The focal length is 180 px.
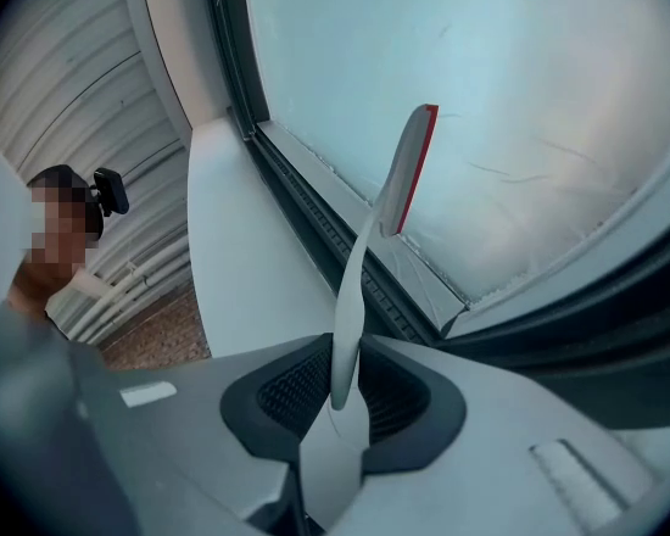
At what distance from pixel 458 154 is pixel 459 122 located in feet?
0.080

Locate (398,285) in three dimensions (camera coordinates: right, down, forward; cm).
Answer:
(7.9, 2.3, 22.2)

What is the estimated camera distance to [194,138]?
2.396 ft

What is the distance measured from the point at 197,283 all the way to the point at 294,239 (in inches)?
8.82

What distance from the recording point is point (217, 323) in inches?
12.04

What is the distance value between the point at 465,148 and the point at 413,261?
6.16 inches

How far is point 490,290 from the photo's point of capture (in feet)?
0.492

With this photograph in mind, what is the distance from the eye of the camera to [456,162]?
0.112m

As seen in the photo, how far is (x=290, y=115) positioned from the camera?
1.169ft

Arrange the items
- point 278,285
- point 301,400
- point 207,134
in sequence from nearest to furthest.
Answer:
point 301,400 → point 278,285 → point 207,134

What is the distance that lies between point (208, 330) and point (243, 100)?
0.623 metres

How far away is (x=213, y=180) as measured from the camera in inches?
19.96

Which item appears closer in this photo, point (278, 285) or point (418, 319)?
point (418, 319)

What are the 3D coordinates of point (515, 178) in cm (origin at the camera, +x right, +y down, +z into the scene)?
(11.5, -5.4, 7.7)

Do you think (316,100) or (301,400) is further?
(316,100)

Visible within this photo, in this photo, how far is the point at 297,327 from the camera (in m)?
0.299

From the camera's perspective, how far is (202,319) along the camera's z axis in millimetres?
309

